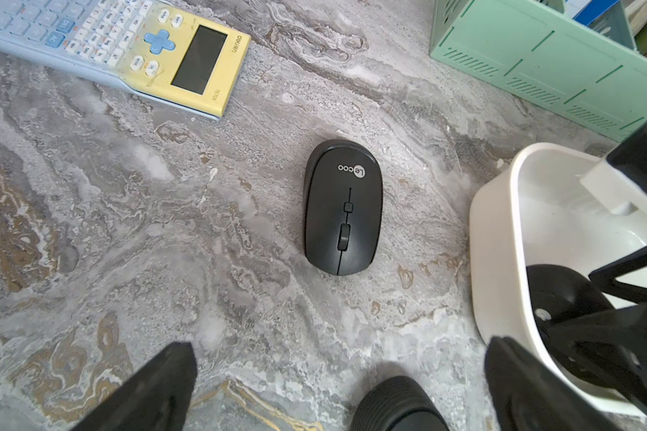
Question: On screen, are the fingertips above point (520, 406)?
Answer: Yes.

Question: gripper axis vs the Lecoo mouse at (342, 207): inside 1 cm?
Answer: no

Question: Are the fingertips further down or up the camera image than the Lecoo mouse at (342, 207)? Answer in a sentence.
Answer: The fingertips are further down in the camera image.

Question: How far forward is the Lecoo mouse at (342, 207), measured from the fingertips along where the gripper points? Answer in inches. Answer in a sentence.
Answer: Projected onto the approach axis, the distance from the fingertips to the Lecoo mouse at (342, 207) comes to 4.6 in.

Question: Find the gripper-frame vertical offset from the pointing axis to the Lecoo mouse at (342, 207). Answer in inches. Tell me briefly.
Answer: It's 1.1 in down.

